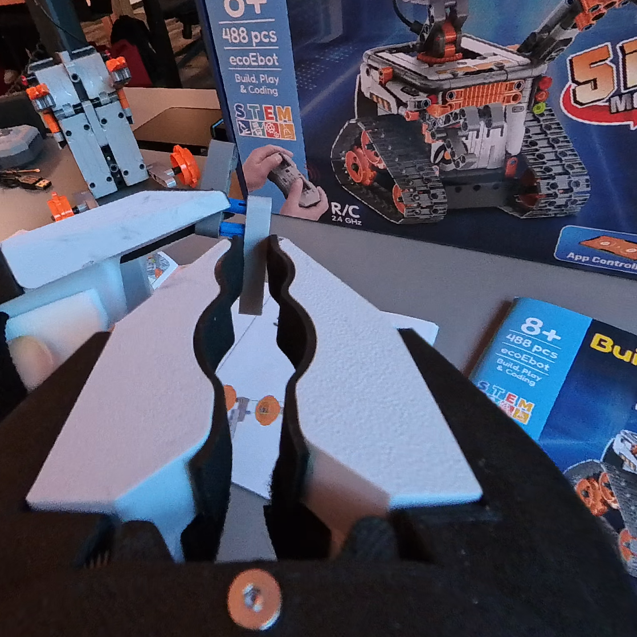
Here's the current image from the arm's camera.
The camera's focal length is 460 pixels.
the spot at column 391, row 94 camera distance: 26 cm.
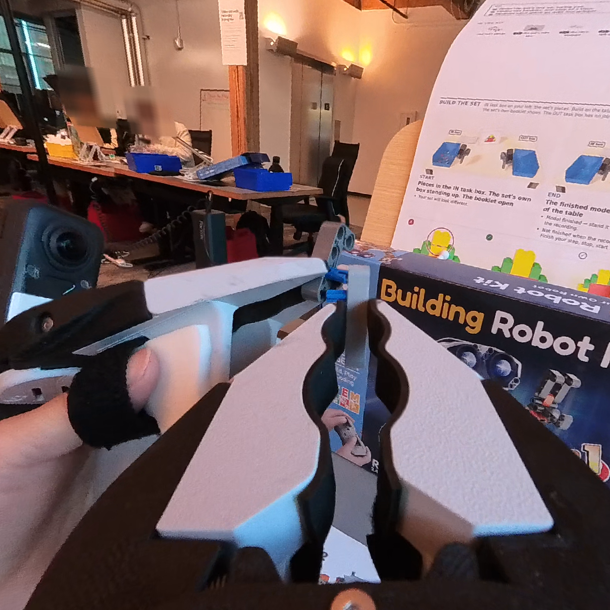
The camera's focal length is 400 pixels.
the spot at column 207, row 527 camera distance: 6 cm.
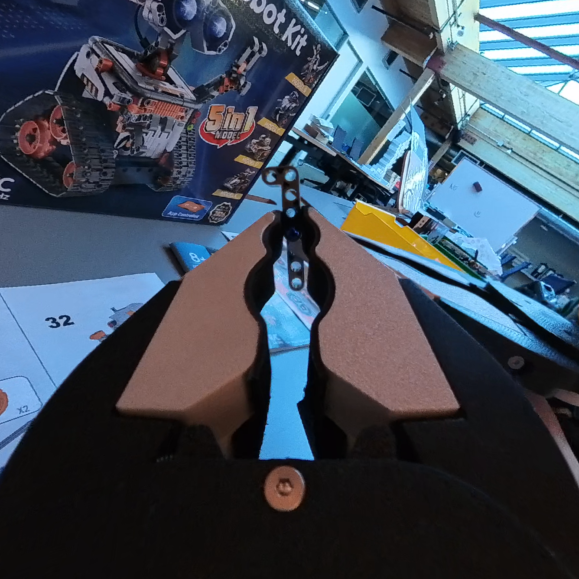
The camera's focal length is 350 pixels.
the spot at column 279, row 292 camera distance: 36 cm.
